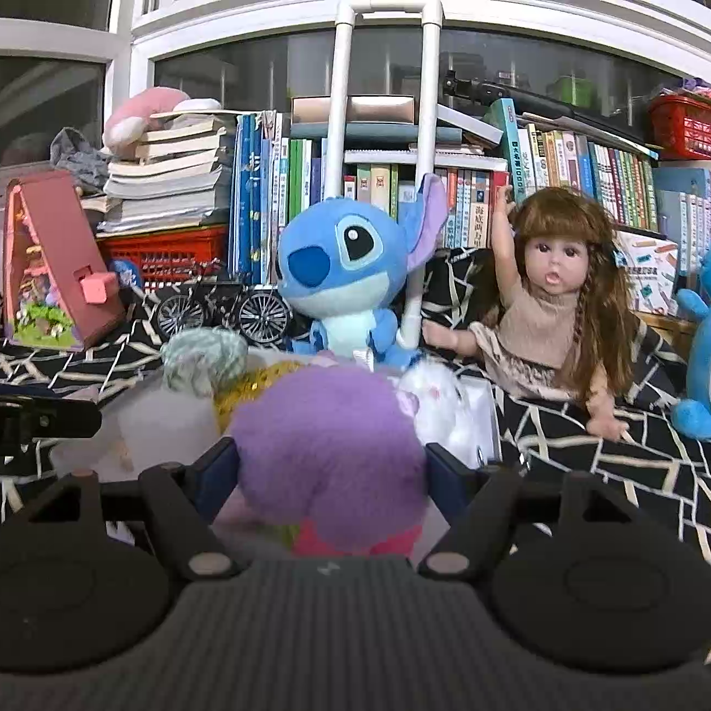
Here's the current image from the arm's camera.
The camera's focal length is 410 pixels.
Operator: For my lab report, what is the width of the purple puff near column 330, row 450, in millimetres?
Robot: 66 mm
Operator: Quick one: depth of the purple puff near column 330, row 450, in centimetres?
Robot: 13.8 cm
